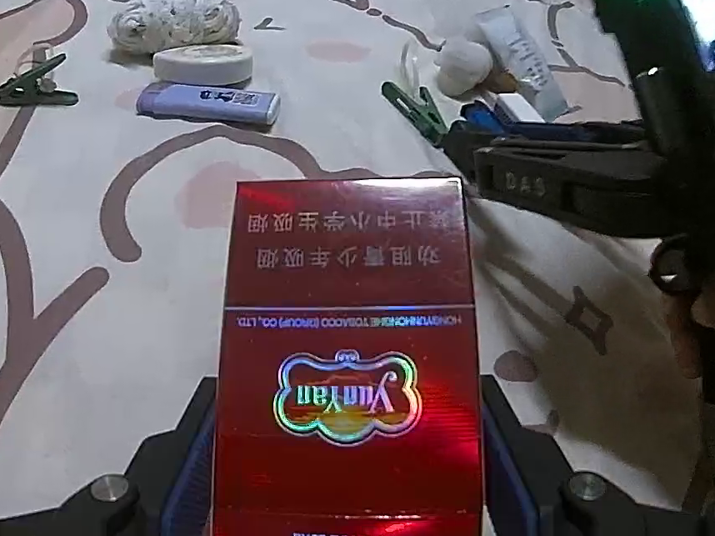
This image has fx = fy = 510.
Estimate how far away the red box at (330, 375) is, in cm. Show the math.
Actual span ≈ 5.4 cm
Edge pixels: (219, 375), (477, 375)
Span in pixels = 477 − 219 = 258 px
Distance = focal length × actual span ÷ span in pixels = 510 × 5.4 ÷ 258 = 10.7 cm
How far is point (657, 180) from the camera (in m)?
0.125
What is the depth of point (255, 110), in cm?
25.5
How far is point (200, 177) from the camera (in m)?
0.228
